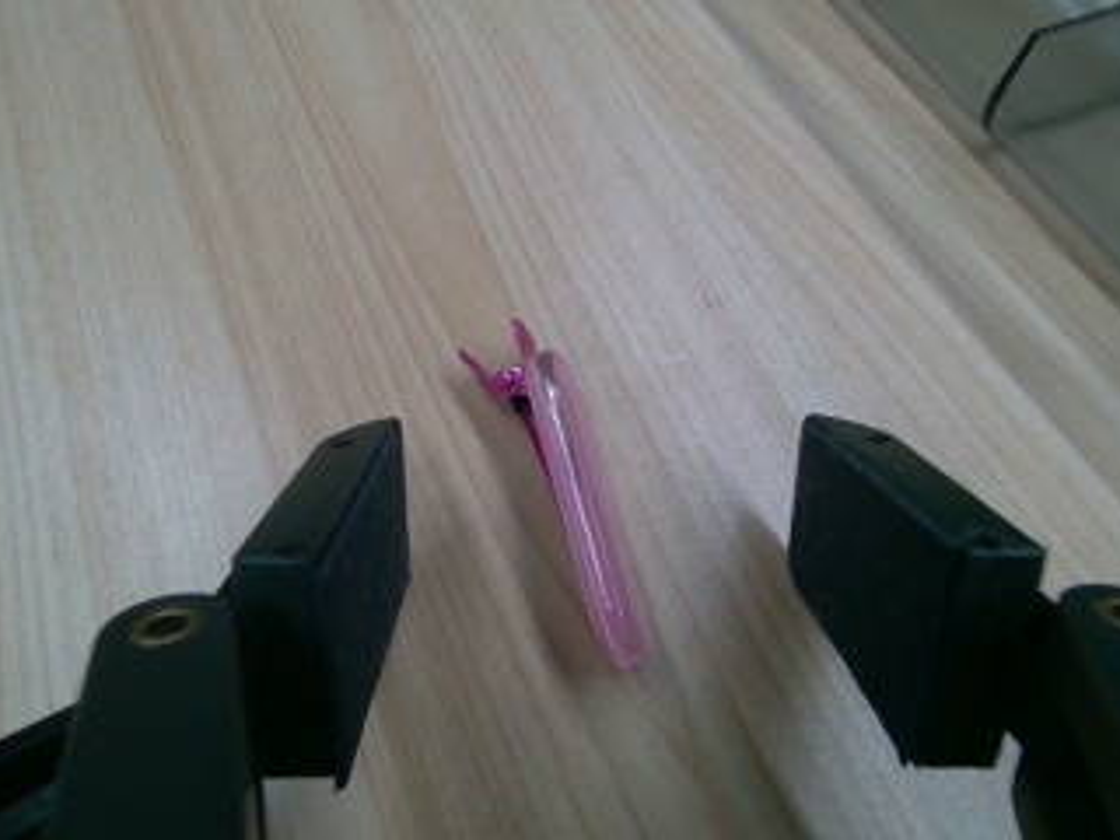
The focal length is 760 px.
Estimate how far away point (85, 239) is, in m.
0.134
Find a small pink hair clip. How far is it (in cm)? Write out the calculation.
Pixel: (537, 386)
Edge pixels: (517, 364), (646, 628)
Apparent size = √((646 − 517)² + (628 − 364)²) = 294 px
Real size ≈ 4.5 cm
Depth = focal length × real size / apparent size = 760 × 4.5 / 294 = 11.6 cm
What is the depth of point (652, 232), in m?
0.136
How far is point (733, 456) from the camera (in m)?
0.116
